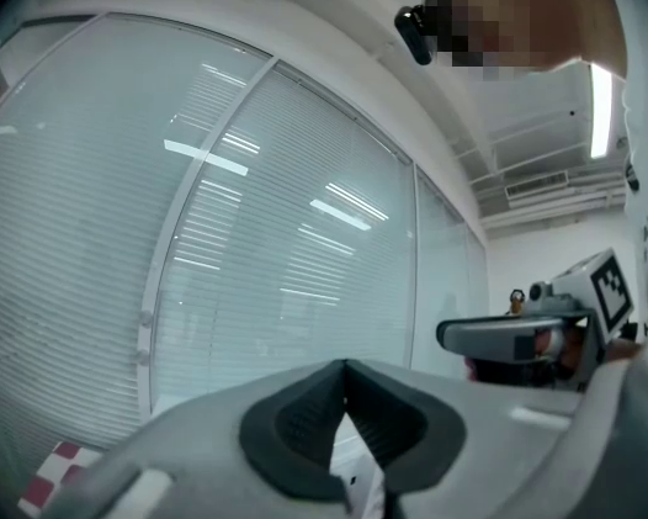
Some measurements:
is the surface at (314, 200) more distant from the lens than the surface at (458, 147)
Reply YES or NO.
NO
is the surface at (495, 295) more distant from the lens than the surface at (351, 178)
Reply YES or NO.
YES
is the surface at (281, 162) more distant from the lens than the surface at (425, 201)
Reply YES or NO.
NO
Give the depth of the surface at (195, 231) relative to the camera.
49.9 centimetres
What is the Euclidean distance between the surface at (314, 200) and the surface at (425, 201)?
106.1 centimetres
